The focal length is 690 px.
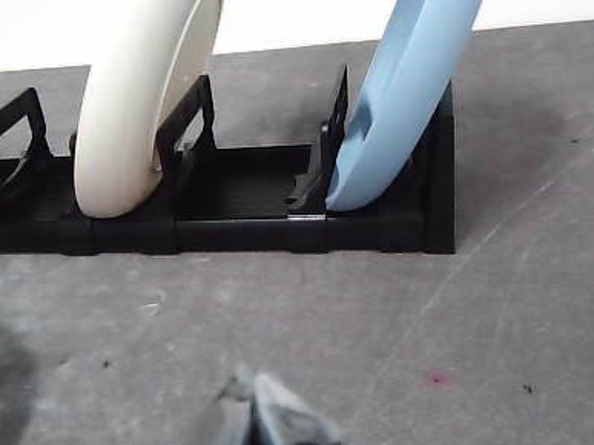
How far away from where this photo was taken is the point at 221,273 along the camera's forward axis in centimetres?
39.5

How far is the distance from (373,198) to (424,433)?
0.470 ft

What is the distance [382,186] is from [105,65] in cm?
15.3

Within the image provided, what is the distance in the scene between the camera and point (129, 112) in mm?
355

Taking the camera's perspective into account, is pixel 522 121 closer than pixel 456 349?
No

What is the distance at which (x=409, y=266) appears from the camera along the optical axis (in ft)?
1.248

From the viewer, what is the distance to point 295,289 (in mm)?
375

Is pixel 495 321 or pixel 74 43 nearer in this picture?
pixel 495 321

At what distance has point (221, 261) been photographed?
407 millimetres

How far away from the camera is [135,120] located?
361 mm

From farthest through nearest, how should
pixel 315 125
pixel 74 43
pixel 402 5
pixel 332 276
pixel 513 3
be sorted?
1. pixel 74 43
2. pixel 513 3
3. pixel 315 125
4. pixel 402 5
5. pixel 332 276

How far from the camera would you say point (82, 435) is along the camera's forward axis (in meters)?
0.296

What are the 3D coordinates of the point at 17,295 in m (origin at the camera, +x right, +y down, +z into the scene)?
(-0.165, 0.043, 0.400)

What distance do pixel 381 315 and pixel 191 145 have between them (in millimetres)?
198

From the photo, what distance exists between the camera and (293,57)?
2.422ft

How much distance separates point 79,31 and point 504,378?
0.658 meters

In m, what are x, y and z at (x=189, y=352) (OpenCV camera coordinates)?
(-0.053, 0.064, 0.336)

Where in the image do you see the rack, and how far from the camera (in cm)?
[137,206], 41.8 cm
